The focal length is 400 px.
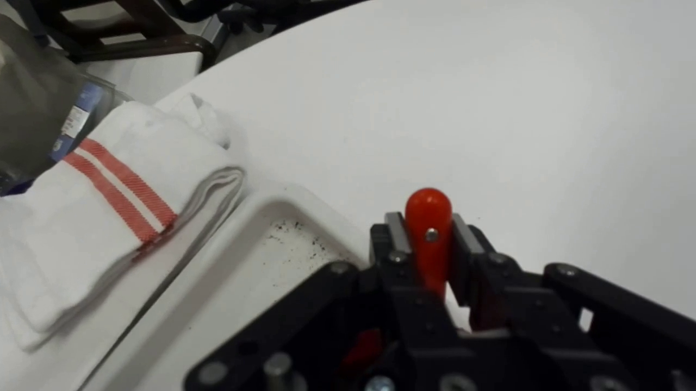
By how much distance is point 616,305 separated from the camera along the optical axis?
107 mm

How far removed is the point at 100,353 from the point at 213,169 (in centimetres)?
11.9

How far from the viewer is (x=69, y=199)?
0.261 metres

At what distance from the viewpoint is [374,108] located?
0.290 metres

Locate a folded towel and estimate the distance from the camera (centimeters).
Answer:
(109,179), 26.0 centimeters

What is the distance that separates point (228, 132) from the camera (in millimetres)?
317

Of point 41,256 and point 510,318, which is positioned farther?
point 41,256

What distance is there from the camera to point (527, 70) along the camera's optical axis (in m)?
0.268

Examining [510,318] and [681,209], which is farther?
[681,209]

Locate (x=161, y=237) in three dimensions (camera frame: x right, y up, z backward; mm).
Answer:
(-109, -24, -234)

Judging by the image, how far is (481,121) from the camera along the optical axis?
263 mm

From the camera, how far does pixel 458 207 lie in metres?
0.245

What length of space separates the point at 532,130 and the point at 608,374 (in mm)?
201

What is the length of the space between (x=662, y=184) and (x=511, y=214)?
8.0 centimetres

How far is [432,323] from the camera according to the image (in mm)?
93

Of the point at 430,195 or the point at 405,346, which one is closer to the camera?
the point at 405,346

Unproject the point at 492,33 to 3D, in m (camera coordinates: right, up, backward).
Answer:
(0.104, 0.117, -0.288)

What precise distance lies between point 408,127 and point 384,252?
15.6cm
